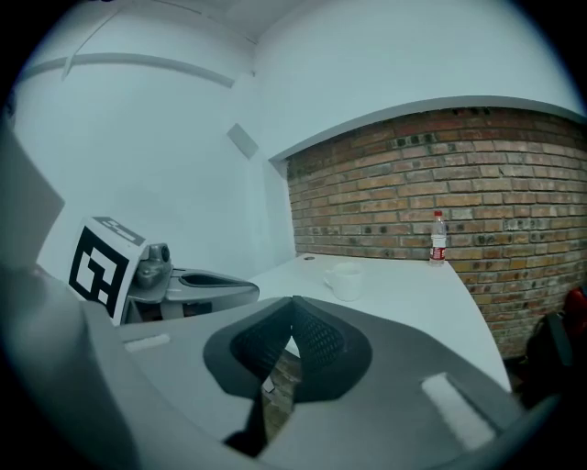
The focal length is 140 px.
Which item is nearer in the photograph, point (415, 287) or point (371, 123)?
point (415, 287)

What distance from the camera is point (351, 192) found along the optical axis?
2.244 feet

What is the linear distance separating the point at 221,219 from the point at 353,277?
0.728 m

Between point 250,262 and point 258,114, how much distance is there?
105.4 cm

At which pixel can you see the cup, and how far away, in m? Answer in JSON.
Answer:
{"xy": [346, 280], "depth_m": 0.358}

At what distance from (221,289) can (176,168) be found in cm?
79.3

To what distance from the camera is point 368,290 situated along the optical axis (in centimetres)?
40.2

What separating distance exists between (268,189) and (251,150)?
30.6 centimetres

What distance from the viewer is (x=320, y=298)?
413 millimetres

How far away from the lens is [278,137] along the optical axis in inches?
29.30

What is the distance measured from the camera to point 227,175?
29.97 inches

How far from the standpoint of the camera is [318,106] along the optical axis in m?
0.548

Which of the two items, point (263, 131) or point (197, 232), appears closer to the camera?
point (197, 232)

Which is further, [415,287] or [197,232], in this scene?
[197,232]

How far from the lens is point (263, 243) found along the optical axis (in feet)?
2.888

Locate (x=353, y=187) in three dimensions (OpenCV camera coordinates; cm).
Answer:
(31.2, -23.4, 67.4)

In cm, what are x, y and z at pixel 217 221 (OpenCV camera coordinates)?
(-43.3, -6.1, 72.9)

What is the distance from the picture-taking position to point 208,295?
0.360 ft
